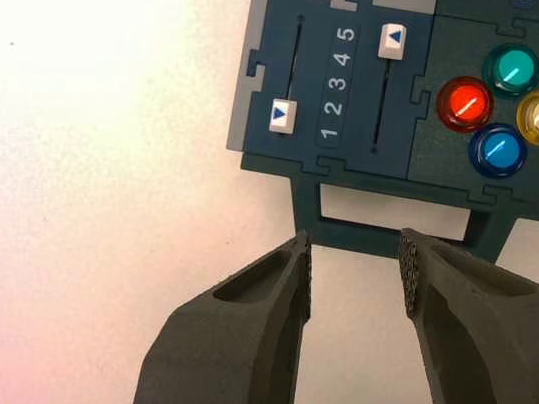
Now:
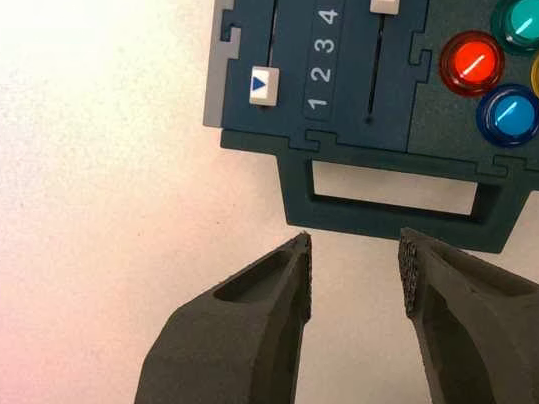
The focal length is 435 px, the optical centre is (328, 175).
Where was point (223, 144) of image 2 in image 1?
[243, 166]
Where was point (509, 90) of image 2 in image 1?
[498, 128]
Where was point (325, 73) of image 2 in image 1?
[337, 107]
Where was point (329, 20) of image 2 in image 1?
[342, 62]
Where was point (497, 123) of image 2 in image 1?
[487, 157]
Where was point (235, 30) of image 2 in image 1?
[260, 67]
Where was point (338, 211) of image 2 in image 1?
[343, 230]
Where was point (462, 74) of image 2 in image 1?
[457, 113]
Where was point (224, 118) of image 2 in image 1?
[246, 143]
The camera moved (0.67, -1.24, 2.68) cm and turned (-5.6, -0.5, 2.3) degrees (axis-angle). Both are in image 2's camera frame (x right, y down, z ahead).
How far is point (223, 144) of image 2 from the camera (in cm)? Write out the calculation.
Same point in image 1: (243, 166)
Lens distortion: small
With the camera's turn undone = (243, 166) rotated by (5.6, 0.5, -2.3) degrees = (245, 127)
Parallax in x = 245 − 223 = 22 px
Pixels from centre = 245 − 328 = -83 px
Depth = (focal length × move right − pixels from centre × move ahead) / parallax = (435 × 0.67 − (-83) × 2.68) / 22 = (291.45 − (-222.44)) / 22 = 513.89 / 22 = 23.4 cm
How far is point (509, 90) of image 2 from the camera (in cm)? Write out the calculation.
Same point in image 1: (498, 128)
Lens distortion: small
With the camera's turn undone = (498, 128) rotated by (5.6, 0.5, -2.3) degrees = (502, 77)
Parallax in y = 77 − 90 = -13 px
Pixels from centre = 77 − 175 = -98 px
Depth = (focal length × move down − pixels from centre × move ahead) / parallax = (435 × (-1.24) − (-98) × 2.68) / (-13) = (-539.4 − (-262.64)) / (-13) = -276.76 / (-13) = 21.3 cm
